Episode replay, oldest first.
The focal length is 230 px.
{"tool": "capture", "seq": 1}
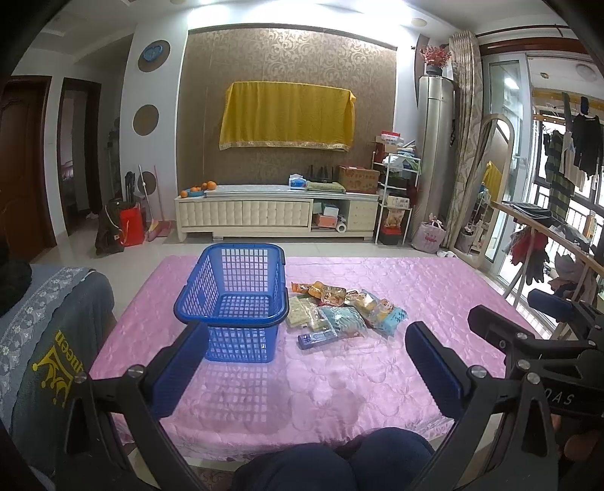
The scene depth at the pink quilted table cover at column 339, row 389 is 32.5 centimetres.
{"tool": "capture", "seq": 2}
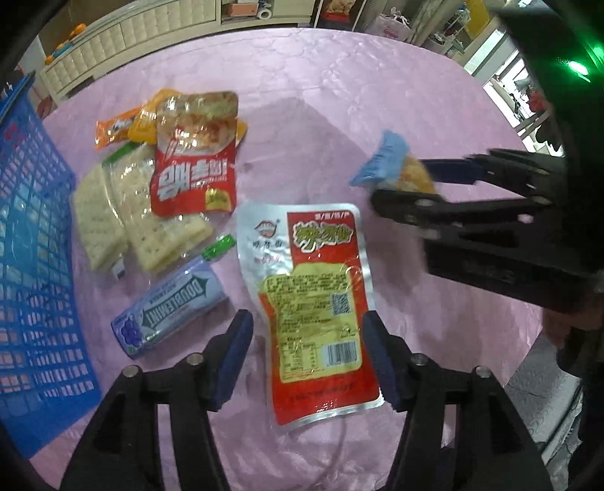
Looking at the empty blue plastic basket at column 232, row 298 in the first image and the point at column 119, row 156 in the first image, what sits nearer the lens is the empty blue plastic basket at column 232, row 298 in the first image.
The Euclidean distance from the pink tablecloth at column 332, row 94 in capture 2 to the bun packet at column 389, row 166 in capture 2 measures 9.4 centimetres.
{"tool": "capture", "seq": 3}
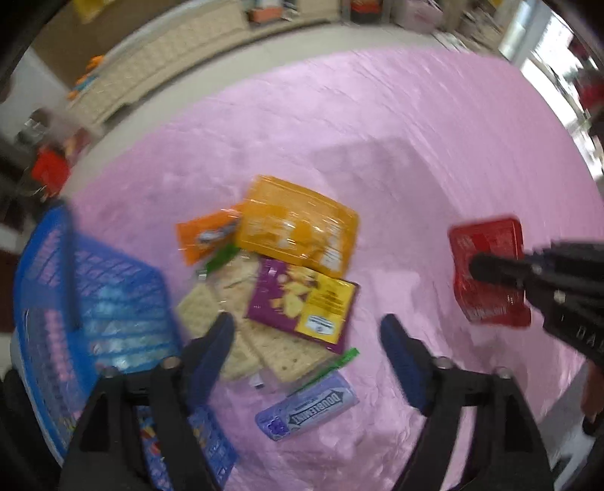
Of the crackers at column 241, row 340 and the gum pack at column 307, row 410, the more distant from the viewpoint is the crackers.
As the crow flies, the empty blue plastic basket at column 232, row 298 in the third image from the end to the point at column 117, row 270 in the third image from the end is 135.1 centimetres.
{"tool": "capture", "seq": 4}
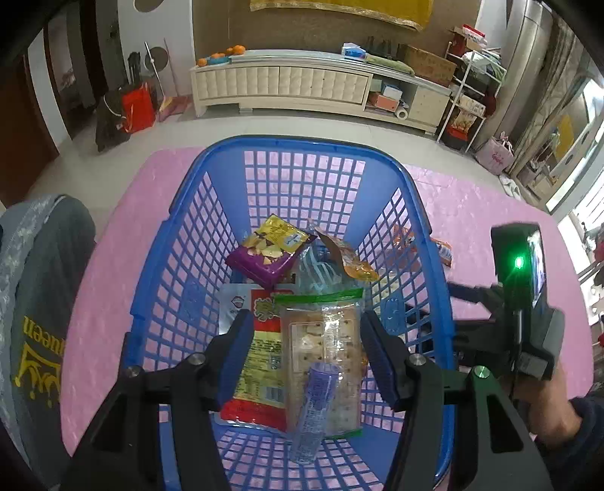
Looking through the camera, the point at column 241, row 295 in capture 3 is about 15.6 centimetres away.
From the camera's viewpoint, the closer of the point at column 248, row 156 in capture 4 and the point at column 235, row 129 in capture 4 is the point at column 248, row 156 in capture 4.
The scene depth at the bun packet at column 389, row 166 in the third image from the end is 12.1 centimetres.
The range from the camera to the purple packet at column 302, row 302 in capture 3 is 15.0 centimetres.
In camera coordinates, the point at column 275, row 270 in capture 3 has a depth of 15.5 centimetres.
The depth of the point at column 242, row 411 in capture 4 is 17.2 centimetres.
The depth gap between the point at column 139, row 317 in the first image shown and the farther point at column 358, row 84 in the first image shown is 121.7 centimetres.
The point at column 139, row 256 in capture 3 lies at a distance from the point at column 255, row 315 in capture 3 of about 13.8 centimetres.
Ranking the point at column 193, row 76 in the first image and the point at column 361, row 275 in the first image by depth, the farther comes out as the point at column 193, row 76 in the first image.
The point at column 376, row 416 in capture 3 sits 13.8 centimetres from the camera.
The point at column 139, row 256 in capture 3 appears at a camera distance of 18.4 centimetres.
